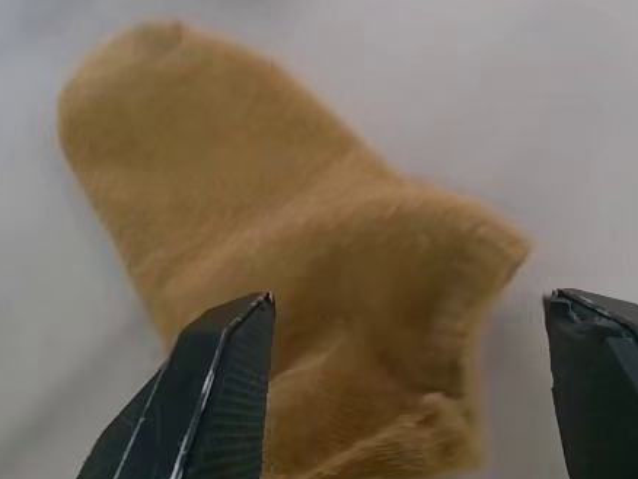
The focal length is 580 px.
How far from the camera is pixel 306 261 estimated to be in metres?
0.113

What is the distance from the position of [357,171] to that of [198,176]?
3.9 centimetres

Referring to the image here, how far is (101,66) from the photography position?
0.161m

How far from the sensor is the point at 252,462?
80 millimetres

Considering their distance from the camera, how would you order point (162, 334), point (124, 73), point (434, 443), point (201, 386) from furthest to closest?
point (124, 73), point (162, 334), point (434, 443), point (201, 386)

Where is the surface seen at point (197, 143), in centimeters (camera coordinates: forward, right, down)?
(14.7, -3.0, -2.4)

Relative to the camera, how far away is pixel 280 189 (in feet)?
0.453

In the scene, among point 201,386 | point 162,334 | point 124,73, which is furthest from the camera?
point 124,73

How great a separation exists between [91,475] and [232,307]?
3.2cm

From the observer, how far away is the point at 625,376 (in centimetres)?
6.6

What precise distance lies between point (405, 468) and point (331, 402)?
0.018 meters

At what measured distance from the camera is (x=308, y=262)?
11.3cm

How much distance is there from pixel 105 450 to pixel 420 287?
59mm

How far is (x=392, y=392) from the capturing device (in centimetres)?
10.1

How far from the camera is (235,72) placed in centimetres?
15.6

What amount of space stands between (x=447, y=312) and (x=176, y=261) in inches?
2.49

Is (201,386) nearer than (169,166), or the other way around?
(201,386)

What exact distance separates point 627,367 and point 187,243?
0.096 meters

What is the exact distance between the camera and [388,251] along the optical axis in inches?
4.12

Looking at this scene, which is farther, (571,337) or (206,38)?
(206,38)

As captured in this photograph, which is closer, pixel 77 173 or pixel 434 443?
pixel 434 443

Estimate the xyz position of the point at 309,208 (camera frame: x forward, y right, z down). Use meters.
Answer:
(0.123, -0.002, -0.006)

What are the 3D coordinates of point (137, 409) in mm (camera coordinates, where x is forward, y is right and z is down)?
(68, -21, 20)
